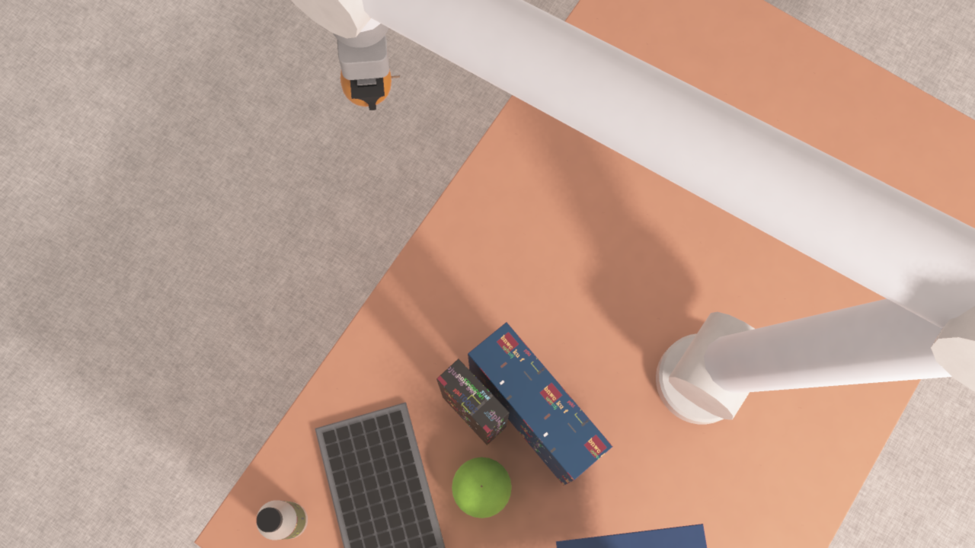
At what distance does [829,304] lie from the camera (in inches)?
54.98

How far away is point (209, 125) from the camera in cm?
212.7

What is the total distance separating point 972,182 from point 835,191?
0.889 m

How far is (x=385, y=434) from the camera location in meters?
1.333

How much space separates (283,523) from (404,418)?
22.2 cm

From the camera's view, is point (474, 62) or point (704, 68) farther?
point (704, 68)

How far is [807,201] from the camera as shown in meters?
0.698

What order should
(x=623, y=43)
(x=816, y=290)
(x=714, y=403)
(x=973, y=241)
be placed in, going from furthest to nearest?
(x=623, y=43) → (x=816, y=290) → (x=714, y=403) → (x=973, y=241)

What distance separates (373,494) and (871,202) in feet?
2.734

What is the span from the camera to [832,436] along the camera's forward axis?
1350mm

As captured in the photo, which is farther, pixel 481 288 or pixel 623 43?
pixel 623 43

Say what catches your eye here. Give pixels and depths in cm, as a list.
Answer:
- bottle (281, 520): 119.5 cm

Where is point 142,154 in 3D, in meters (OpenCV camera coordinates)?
(-0.749, -0.261, 2.110)

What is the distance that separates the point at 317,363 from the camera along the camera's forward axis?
199.6 centimetres

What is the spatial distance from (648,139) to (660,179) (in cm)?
71.4

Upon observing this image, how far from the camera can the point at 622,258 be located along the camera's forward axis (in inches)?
55.65

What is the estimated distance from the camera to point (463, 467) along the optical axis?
1.284 m

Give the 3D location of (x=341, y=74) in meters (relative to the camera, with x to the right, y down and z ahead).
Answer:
(-0.166, -0.226, 1.102)
